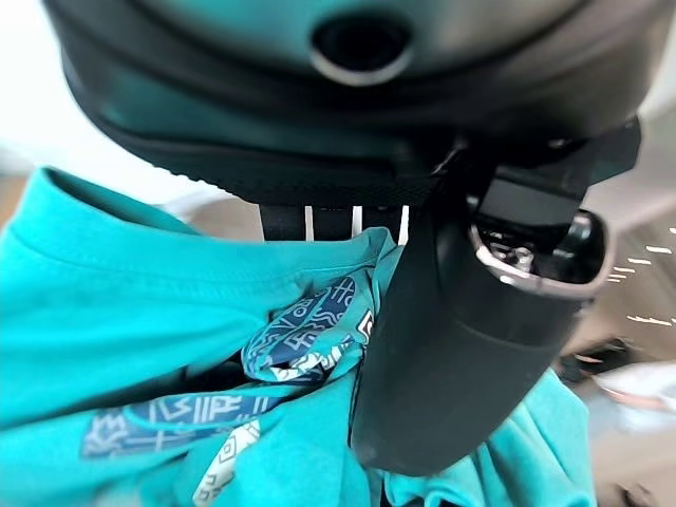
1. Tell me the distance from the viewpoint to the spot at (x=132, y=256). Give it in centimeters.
Somewhere near 8.3 cm.
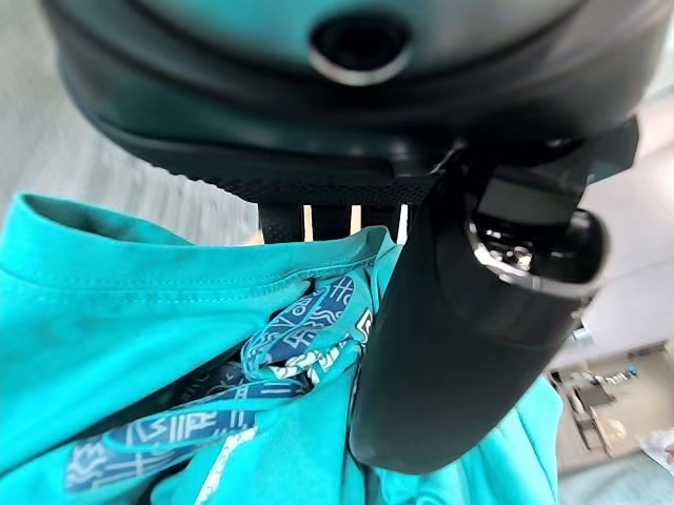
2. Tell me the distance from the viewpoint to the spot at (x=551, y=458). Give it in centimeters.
Somewhere near 10.3 cm.
